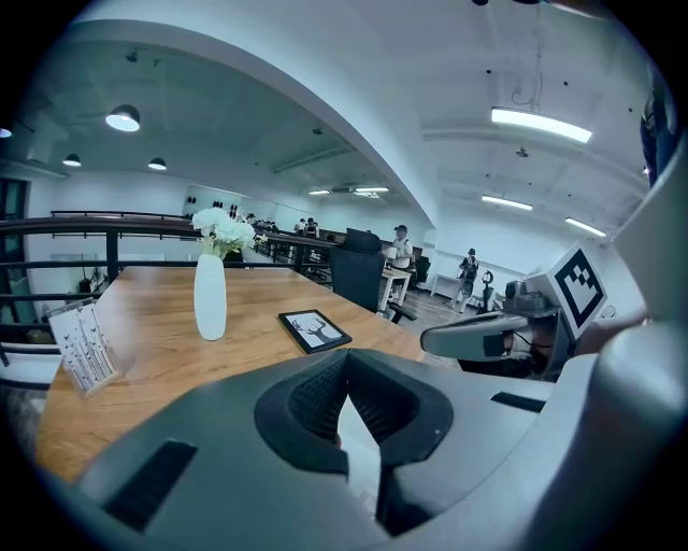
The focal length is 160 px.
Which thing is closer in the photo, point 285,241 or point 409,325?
point 285,241

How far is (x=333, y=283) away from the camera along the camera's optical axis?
115.0cm

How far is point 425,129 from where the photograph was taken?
88.42 inches

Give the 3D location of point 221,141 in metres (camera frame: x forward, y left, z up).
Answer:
(3.164, 3.443, 3.674)

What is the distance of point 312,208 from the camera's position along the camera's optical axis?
592.8cm

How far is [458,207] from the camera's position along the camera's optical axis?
173.39 inches

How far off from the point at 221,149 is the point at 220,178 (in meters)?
0.92

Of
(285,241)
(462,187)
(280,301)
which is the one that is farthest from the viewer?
(462,187)

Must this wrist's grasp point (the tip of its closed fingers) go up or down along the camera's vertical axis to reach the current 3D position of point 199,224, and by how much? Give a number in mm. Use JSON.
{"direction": "up", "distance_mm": 155}

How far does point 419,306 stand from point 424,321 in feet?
3.01

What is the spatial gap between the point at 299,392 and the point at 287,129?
448.5cm

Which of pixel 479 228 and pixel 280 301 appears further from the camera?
pixel 479 228

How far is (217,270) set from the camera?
303mm

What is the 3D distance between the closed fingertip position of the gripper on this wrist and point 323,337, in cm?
37.6

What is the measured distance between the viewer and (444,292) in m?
4.79

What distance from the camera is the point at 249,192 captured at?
488.0 centimetres

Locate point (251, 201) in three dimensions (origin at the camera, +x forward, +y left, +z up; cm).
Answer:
(518.0, 340.2, 255.9)

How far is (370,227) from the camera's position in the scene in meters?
5.71

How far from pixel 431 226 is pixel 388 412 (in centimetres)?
544.3

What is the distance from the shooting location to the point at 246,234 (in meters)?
0.30

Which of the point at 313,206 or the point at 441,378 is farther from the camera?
the point at 313,206

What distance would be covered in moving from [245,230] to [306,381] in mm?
328

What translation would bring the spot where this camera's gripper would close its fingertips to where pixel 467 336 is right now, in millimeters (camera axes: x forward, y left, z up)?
(9, -101, -4)

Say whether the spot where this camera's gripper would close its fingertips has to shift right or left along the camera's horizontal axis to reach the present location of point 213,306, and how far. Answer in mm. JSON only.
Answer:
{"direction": "left", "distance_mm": 305}

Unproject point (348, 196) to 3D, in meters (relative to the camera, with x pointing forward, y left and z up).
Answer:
(5.909, -0.167, 2.906)

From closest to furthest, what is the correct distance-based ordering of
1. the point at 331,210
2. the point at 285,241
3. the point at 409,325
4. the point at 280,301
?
the point at 280,301
the point at 285,241
the point at 409,325
the point at 331,210

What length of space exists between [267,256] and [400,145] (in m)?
4.44
